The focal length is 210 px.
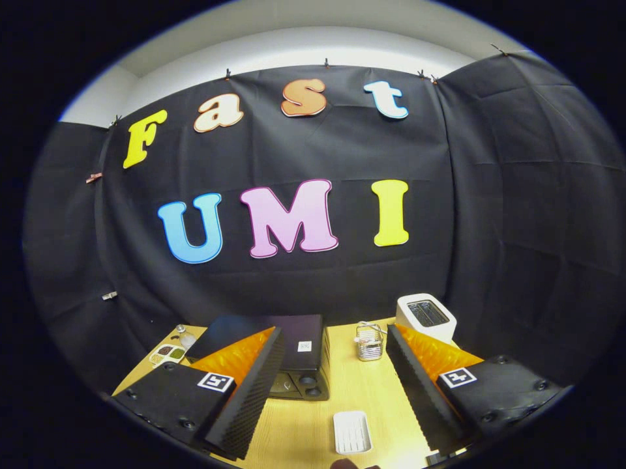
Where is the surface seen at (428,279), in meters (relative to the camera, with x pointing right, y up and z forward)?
(0.545, -0.240, 0.884)

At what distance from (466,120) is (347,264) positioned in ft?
3.322

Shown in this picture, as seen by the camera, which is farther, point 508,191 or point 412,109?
point 412,109

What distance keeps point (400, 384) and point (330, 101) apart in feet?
3.891

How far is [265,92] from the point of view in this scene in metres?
0.735

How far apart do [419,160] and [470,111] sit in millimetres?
474

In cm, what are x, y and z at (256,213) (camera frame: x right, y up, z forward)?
(-22.2, 9.6, 81.4)

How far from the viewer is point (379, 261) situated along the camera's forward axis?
2.791ft

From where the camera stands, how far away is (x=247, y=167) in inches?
31.10

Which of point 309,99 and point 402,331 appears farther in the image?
point 309,99

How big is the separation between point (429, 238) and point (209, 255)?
966 mm

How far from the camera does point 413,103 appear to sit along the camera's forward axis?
0.773 m

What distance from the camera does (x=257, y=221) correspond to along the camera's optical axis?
32.25 inches

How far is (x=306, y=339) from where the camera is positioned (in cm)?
42.4

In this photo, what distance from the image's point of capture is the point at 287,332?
460mm

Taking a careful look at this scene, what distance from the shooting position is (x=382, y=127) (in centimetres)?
79.1
